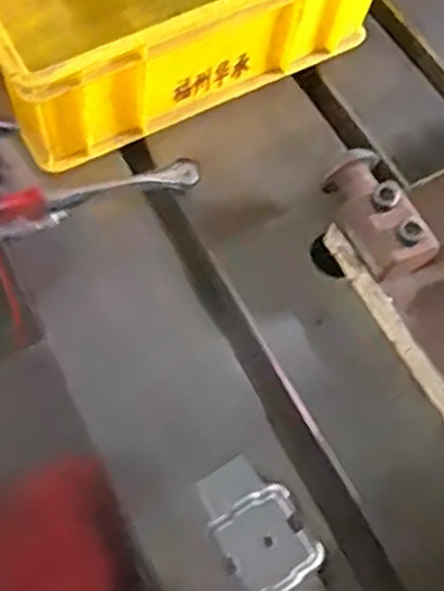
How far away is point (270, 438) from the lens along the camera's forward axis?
521 mm

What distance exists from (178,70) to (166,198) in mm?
105

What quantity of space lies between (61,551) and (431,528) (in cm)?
24.1

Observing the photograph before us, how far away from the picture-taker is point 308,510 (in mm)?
509

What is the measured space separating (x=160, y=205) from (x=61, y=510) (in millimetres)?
239

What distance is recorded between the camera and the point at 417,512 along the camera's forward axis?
0.516 m

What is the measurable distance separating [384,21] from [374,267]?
286 mm

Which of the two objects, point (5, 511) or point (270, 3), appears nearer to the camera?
point (5, 511)

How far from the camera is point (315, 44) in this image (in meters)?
0.649

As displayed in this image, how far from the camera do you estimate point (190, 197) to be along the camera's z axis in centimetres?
59.5

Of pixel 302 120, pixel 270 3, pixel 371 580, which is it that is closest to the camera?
pixel 371 580

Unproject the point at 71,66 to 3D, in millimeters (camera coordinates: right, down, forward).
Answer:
(-107, -163, 502)

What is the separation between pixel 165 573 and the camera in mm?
499

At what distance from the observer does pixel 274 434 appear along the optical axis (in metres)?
0.522

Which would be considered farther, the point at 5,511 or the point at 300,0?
the point at 300,0

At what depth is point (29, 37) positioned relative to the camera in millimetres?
697

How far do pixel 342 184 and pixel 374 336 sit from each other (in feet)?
0.379

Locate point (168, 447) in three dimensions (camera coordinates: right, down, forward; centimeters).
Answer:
(-3.9, 10.4, 52.6)

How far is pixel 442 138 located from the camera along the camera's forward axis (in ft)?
2.150

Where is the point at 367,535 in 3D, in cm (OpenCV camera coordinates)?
(9.0, 15.1, 50.7)

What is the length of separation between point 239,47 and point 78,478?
14.21 inches

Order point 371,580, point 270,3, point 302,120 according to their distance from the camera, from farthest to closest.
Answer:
point 302,120, point 270,3, point 371,580

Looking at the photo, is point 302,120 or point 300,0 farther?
point 302,120
